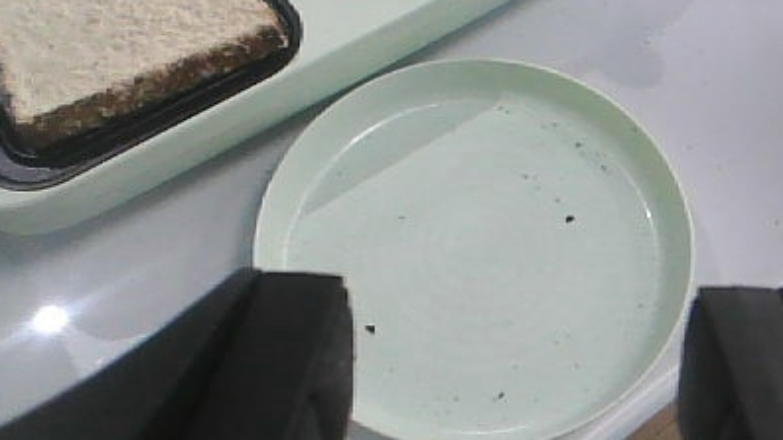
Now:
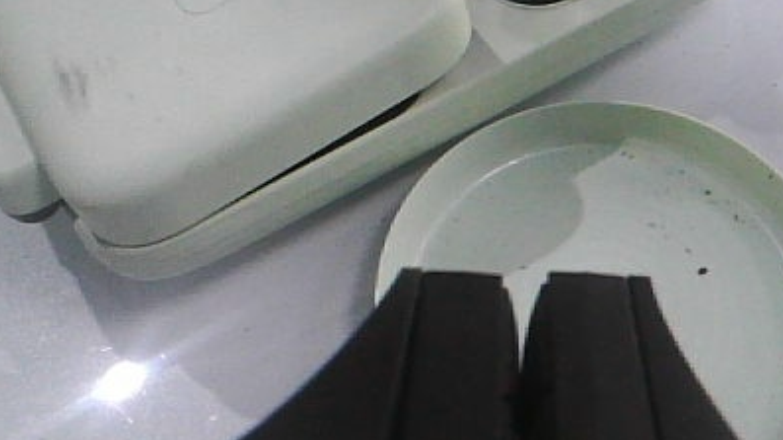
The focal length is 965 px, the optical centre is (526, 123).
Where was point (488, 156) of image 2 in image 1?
[368, 112]
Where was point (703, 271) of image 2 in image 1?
[570, 219]
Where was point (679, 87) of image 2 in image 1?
[556, 44]
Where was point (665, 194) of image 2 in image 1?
[538, 146]
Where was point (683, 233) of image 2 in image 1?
[553, 184]
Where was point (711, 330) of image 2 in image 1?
[574, 273]
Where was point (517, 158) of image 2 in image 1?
[398, 113]
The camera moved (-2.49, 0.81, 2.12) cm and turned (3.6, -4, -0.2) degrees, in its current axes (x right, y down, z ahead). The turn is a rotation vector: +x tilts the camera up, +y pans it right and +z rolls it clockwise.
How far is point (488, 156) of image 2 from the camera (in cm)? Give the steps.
Same point in image 1: (368, 112)
Lens distortion: small
Corrected for the turn = (368, 112) rotated by (-3.6, 4, 0.2) degrees = (436, 172)
Parallax in x = 436 - 488 = -52 px
Pixels from centre = 436 - 526 = -90 px
Depth = (focal length * move right - pixels from centre * move ahead) / parallax = (965 * (-2.49) - (-90) * 2.12) / (-52) = (-2402.85 - (-190.8)) / (-52) = -2212.05 / (-52) = 42.5 cm
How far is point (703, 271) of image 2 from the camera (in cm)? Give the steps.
Same point in image 1: (570, 219)
Lens distortion: small
Corrected for the turn = (570, 219) rotated by (-3.6, 4, 0.2) degrees = (638, 282)
Parallax in x = 638 - 703 = -65 px
Pixels from centre = 638 - 526 = 112 px
Depth = (focal length * move right - pixels from centre * move ahead) / parallax = (965 * (-2.49) - 112 * 2.12) / (-65) = (-2402.85 - 237.44) / (-65) = -2640.29 / (-65) = 40.6 cm
